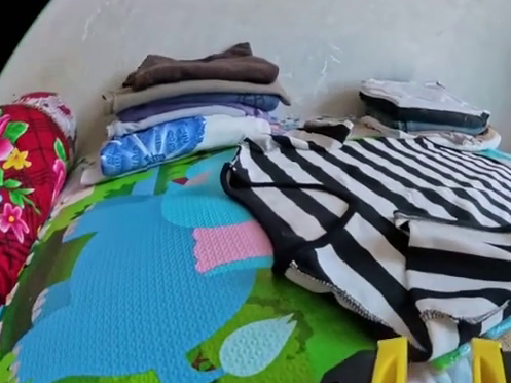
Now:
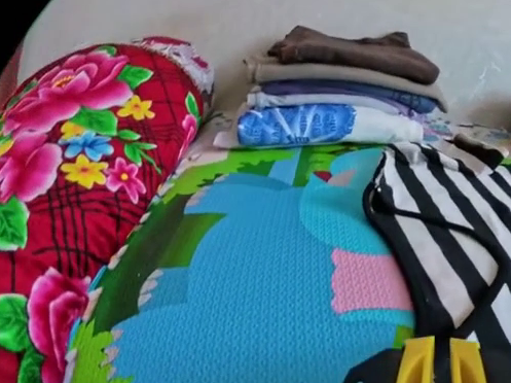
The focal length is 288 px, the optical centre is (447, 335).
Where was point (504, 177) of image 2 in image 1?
[353, 148]
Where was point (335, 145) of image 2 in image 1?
[189, 156]
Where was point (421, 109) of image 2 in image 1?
[266, 107]
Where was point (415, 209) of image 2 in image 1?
[269, 180]
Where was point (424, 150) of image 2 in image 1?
[275, 138]
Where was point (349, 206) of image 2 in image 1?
[207, 190]
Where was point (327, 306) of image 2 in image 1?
[192, 269]
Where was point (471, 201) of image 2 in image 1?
[321, 167]
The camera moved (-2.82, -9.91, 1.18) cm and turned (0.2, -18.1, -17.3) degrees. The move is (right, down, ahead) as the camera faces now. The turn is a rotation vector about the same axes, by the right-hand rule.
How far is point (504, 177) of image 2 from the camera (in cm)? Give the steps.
Match in image 1: (353, 148)
Lens distortion: too large to triangulate
Estimated depth ≈ 59.4 cm
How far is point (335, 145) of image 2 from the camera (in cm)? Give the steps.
Match in image 1: (189, 156)
Lens distortion: too large to triangulate
Estimated depth ≈ 52.3 cm
